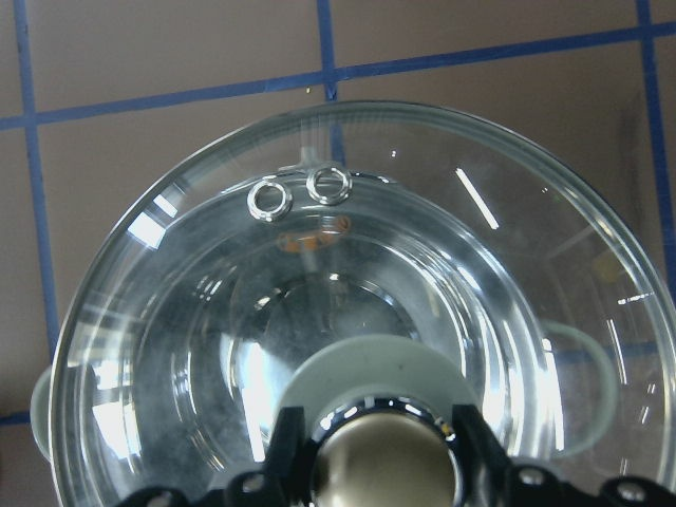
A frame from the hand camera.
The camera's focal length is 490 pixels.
How much distance separates the camera from the surface at [251, 472]? Report lengths in centimeters. Leave out the unit.
11.4

i need the depth for the surface at [293, 198]
Report lengths in centimeters. Leave out the unit.
20.2

Estimate how far from the lens the surface at [210, 207] is. Report lengths in centimeters. Leave out the unit.
20.1

What depth would a depth sensor at the camera report for the surface at [265, 481]? Report lengths in centimeters. Leave out the unit.
11.0

I want to know how far the surface at [265, 481] is from the surface at [210, 207]. Report lengths in centimeters. Leave out the unit.
12.0

